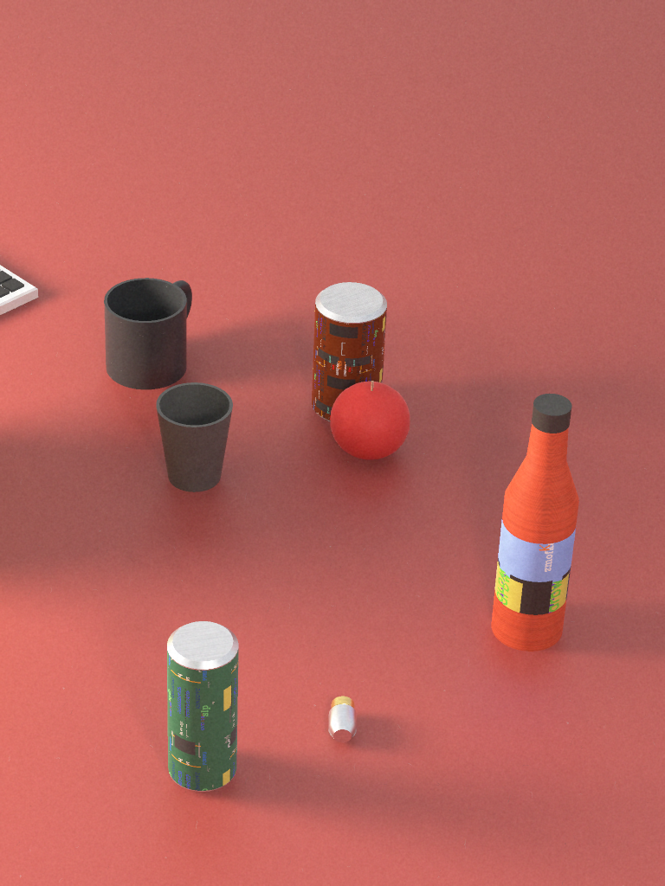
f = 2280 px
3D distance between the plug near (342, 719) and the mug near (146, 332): 0.51 m.
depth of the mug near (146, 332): 2.13 m.
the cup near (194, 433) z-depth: 2.00 m.
